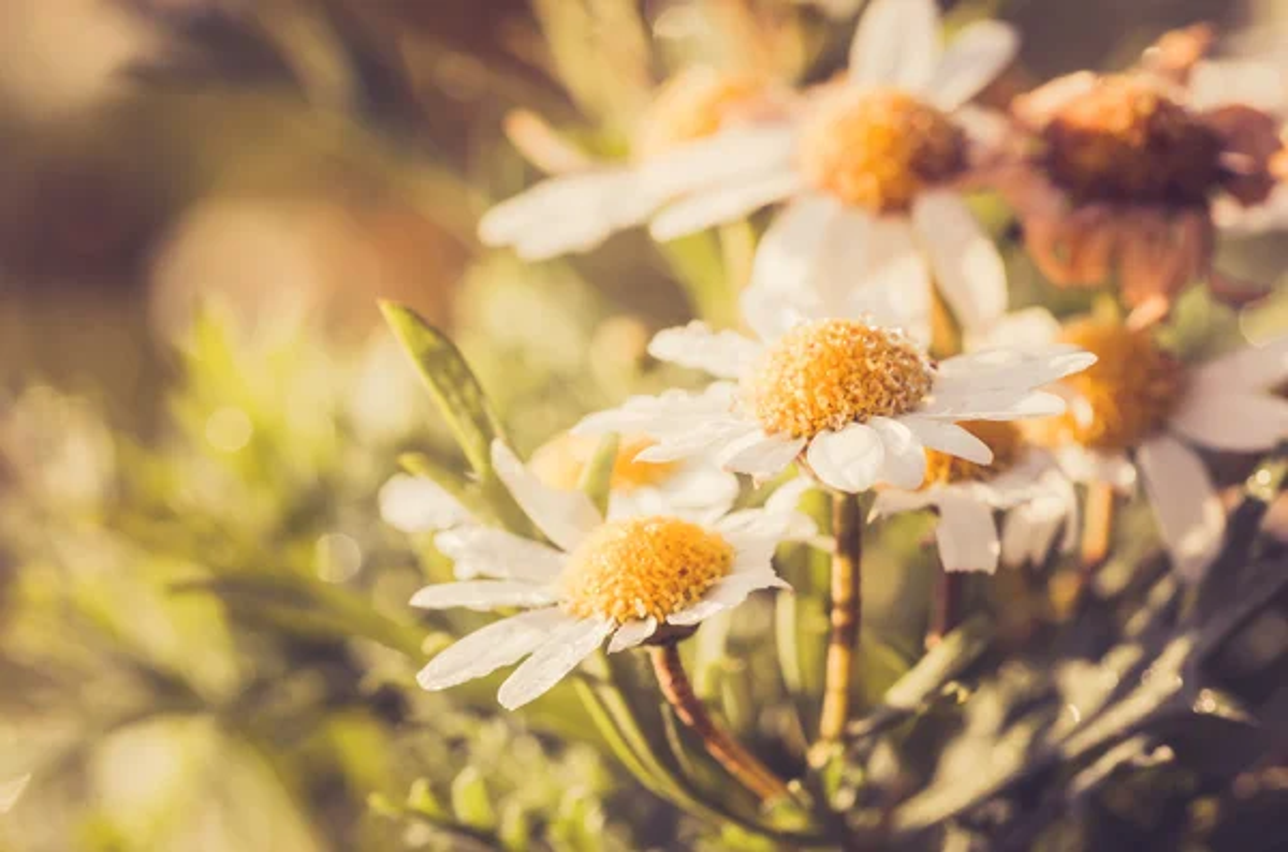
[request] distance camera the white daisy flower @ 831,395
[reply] The depth is 123 mm.
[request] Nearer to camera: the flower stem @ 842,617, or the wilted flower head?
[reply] Going with the flower stem.
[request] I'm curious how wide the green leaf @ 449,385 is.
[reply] Probably around 3 mm.
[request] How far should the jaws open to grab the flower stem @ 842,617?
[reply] I'd estimate 2 mm.
